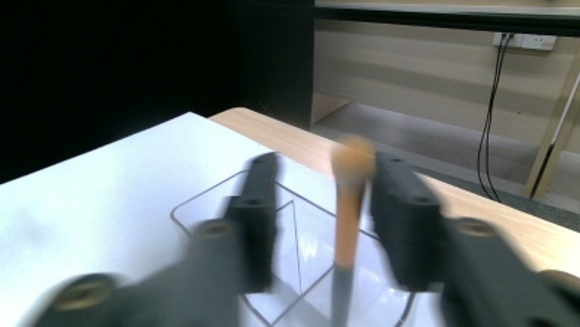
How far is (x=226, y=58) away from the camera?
132.0cm

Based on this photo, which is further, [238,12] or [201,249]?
[238,12]

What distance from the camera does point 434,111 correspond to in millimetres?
1362

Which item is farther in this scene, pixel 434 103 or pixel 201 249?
pixel 434 103

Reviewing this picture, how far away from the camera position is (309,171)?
1.261 feet

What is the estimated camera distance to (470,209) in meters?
0.33

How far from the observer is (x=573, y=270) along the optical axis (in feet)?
0.86

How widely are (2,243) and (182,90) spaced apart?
0.97m

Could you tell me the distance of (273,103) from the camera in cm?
140.7

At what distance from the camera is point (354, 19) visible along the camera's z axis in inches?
39.97

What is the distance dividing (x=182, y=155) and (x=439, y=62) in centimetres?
117.1

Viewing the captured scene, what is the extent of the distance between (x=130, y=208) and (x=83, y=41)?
841 mm

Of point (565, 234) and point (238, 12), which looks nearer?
point (565, 234)

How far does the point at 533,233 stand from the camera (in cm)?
29.9

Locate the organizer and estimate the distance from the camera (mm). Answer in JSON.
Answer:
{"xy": [185, 211], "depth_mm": 187}

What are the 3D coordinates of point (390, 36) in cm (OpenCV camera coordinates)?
(42.9, -54.5, 134.5)

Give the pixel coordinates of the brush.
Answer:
[347, 226]

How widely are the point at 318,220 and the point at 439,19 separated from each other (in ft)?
2.91

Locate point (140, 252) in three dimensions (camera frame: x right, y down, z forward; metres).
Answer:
(-0.136, 0.081, 0.296)
